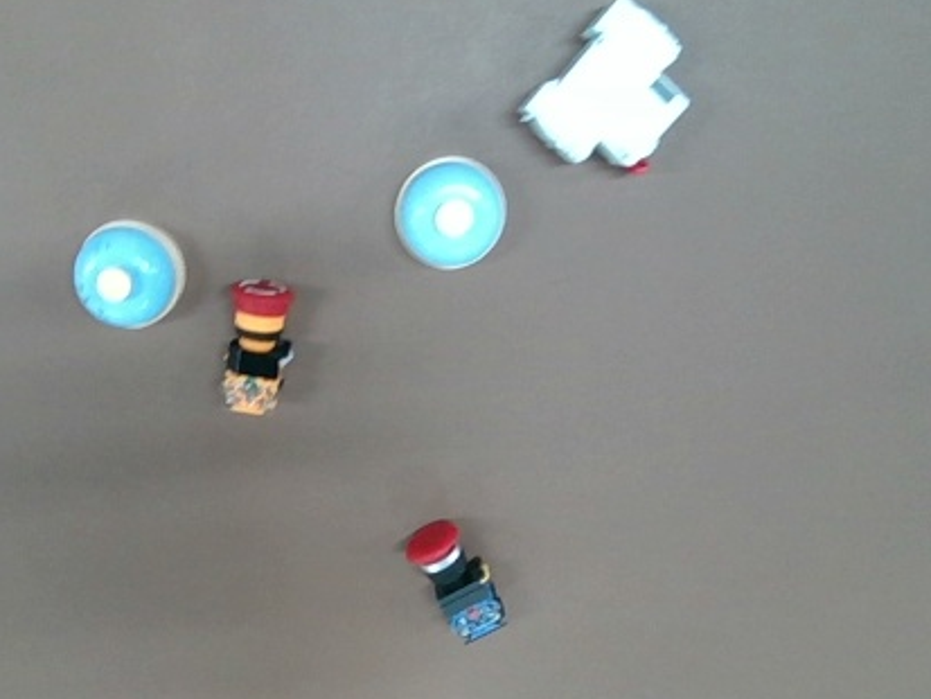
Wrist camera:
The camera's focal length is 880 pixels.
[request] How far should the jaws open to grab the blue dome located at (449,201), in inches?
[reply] 2.4in
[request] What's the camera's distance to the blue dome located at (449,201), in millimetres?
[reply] 480mm
